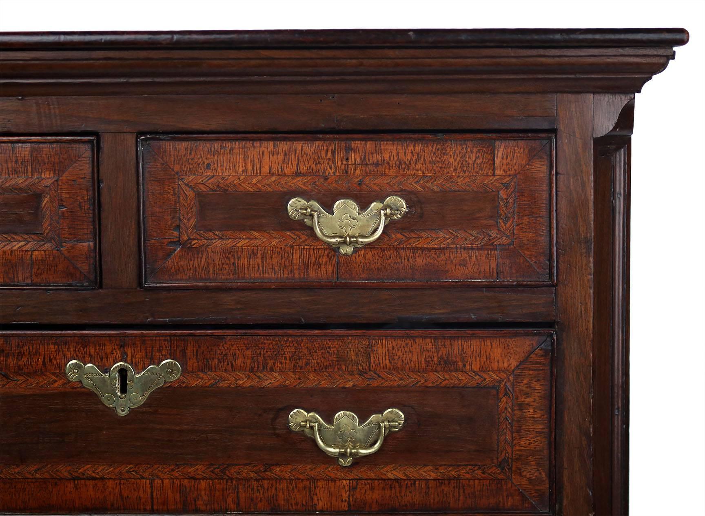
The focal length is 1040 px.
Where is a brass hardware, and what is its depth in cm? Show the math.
Position in the image: (347, 220)
Opposite edges: (292, 218), (403, 215)
Size in the image = √((403 - 292)² + (218 - 215)²) = 111 px
Real size ≈ 10.7 cm
Distance = focal length × real size / size in the image = 1040 × 10.7 / 111 = 100.3 cm
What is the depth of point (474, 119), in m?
0.997
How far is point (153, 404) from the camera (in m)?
1.023
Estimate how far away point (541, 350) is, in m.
1.012
